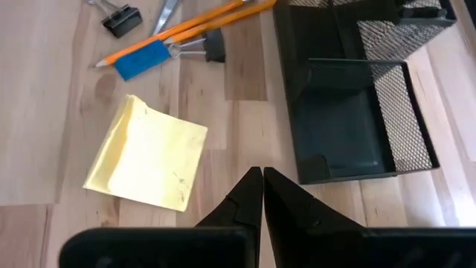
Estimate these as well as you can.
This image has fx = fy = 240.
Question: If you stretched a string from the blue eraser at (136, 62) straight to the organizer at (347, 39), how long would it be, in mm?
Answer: ~203 millimetres

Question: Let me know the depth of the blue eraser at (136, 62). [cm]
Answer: ~22 centimetres

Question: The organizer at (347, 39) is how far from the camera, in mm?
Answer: ~236 millimetres

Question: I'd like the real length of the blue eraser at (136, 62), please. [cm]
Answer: ~5 centimetres

